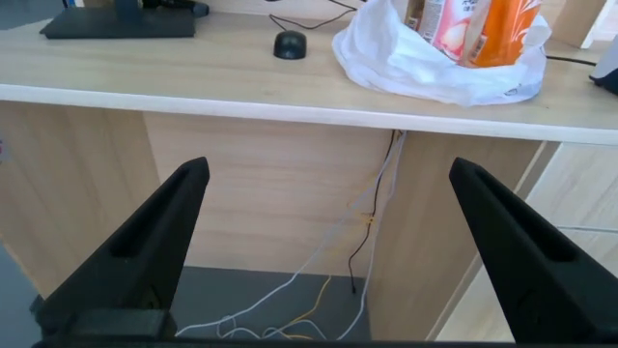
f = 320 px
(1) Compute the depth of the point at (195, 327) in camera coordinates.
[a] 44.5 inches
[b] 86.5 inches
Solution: a
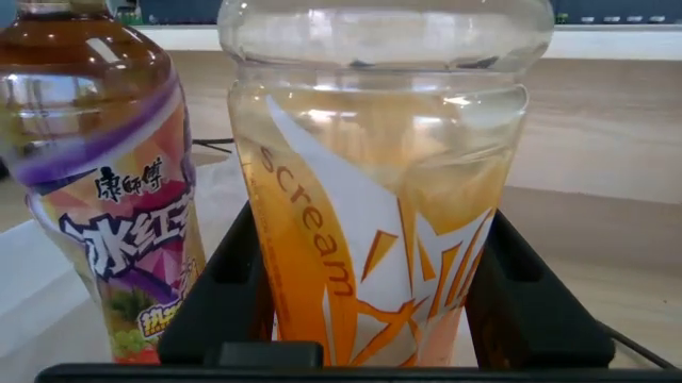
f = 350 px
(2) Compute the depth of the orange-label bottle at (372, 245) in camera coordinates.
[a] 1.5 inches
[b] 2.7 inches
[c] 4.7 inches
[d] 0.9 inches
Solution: b
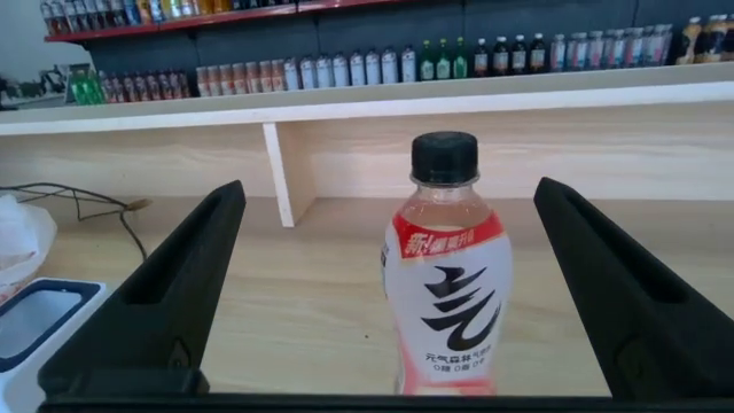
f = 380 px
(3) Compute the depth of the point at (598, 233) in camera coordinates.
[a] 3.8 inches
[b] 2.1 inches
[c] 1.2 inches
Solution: a
